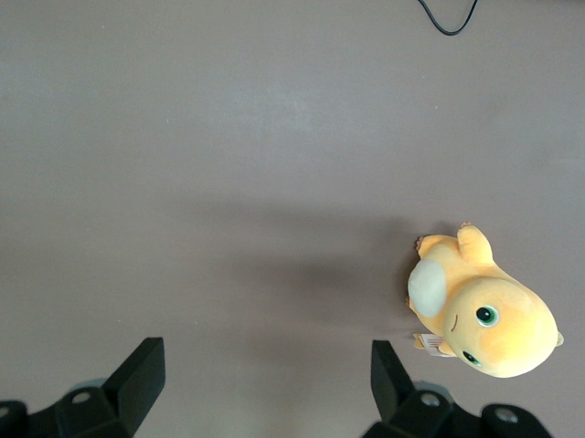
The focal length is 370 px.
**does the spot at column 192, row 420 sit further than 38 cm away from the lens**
Yes.

